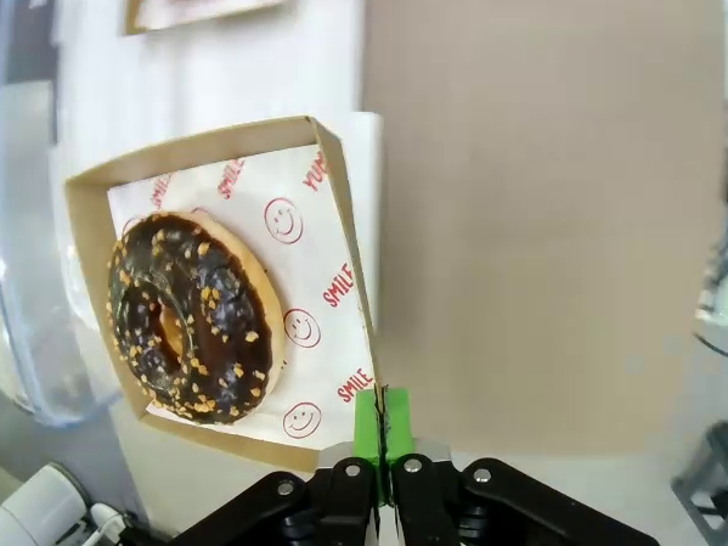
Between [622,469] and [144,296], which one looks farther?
[622,469]

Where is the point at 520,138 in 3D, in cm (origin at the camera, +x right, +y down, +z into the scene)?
(10.1, -8.8, 26.5)

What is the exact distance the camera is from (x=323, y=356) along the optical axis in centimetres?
16.7

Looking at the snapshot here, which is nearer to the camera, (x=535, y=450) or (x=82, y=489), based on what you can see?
(x=535, y=450)

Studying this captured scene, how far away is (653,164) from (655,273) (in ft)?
0.252

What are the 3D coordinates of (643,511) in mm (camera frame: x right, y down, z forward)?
(1074, 911, 1269)

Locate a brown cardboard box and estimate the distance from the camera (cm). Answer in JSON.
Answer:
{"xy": [337, 192], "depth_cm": 14.1}

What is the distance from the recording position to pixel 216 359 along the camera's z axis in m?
0.152

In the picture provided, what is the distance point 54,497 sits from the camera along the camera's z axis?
1.916 m

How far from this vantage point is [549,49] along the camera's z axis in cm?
24.3

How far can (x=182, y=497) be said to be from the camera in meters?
0.461

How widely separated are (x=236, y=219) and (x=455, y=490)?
12.0 centimetres

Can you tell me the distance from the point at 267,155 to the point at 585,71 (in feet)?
0.716

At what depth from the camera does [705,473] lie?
3.613 feet

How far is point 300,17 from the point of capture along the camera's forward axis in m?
0.267

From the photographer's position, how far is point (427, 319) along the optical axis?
314 mm

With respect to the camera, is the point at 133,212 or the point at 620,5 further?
the point at 620,5

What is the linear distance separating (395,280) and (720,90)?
11.06 inches
